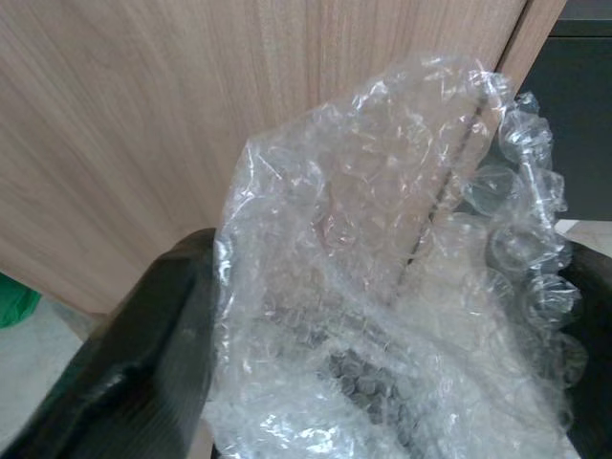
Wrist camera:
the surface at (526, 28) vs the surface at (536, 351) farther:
surface at (526, 28)
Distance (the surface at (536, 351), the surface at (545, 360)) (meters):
0.002
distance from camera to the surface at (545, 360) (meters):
0.076
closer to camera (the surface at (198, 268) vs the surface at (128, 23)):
surface at (198, 268)
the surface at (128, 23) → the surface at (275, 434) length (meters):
0.185
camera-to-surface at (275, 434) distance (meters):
0.102
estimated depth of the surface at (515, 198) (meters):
0.089
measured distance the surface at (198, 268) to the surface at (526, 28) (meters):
0.186
